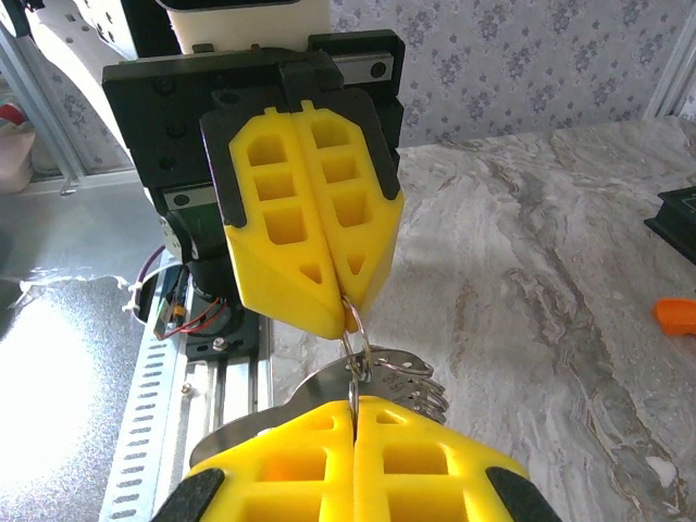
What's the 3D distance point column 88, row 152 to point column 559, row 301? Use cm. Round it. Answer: I'd say 70 centimetres.
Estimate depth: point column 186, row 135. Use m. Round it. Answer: It's roughly 0.14 metres from the lens.
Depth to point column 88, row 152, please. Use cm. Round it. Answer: It's about 67 centimetres away.
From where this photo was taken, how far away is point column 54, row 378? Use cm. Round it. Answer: About 40 centimetres from the camera.
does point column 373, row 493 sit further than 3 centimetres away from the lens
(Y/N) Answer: Y
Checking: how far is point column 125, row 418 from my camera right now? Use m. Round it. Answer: That's 0.37 metres.
